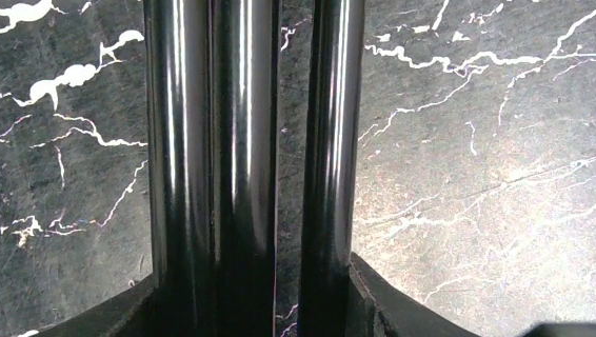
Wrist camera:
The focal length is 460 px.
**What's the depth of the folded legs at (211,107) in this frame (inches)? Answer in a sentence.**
Relative to the camera, the folded legs at (211,107) sit at a depth of 4.2 inches.

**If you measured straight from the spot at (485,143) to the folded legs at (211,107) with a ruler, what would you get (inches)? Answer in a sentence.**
The distance from the spot at (485,143) to the folded legs at (211,107) is 4.7 inches.

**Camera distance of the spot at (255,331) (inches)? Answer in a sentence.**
The photo places the spot at (255,331) at a depth of 4.3 inches.

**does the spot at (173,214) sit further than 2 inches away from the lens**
Yes

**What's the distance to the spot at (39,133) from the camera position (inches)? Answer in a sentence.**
The spot at (39,133) lies at roughly 7.3 inches from the camera.

